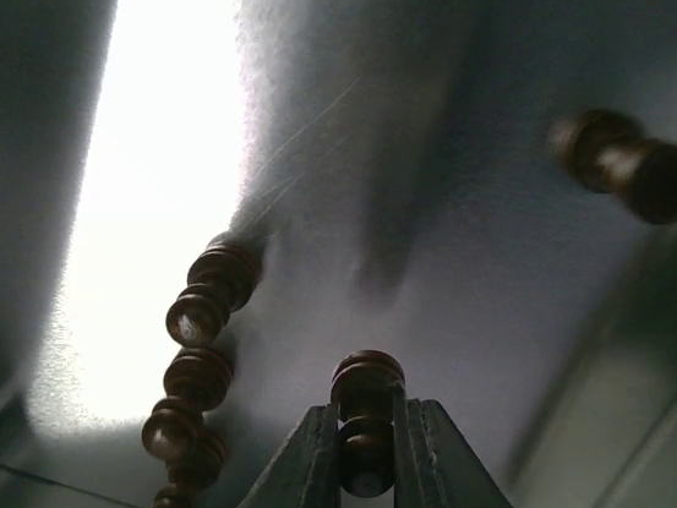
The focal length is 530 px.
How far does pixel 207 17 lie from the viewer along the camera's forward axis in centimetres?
10.8

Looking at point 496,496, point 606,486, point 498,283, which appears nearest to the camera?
point 496,496

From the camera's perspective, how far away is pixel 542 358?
132mm

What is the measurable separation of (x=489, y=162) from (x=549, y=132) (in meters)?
0.014

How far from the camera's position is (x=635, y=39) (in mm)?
103

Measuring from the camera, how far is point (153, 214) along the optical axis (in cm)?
12.6

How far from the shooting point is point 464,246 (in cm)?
12.3

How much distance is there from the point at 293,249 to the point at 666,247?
8.8 centimetres

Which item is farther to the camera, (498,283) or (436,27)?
(498,283)

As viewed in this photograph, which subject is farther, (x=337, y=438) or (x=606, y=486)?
(x=606, y=486)

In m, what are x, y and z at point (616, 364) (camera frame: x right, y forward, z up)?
(0.071, 0.131, -0.028)

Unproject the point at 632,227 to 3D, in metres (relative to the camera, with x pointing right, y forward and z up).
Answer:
(0.068, 0.118, 0.006)

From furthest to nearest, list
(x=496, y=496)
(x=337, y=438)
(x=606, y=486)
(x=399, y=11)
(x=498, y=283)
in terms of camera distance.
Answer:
(x=606, y=486)
(x=498, y=283)
(x=399, y=11)
(x=337, y=438)
(x=496, y=496)

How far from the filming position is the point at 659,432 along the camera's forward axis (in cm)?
13.6

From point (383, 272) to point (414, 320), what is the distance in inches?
0.59

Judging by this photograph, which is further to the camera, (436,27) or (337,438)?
(436,27)

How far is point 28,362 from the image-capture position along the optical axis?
144mm

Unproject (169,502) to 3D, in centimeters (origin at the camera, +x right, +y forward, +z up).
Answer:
(-4.2, 13.2, -6.1)

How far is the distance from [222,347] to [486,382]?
0.228 feet

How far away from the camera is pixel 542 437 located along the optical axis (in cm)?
14.1

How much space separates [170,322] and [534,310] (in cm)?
8.4

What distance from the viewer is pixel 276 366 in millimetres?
140

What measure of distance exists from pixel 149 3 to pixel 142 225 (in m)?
0.049
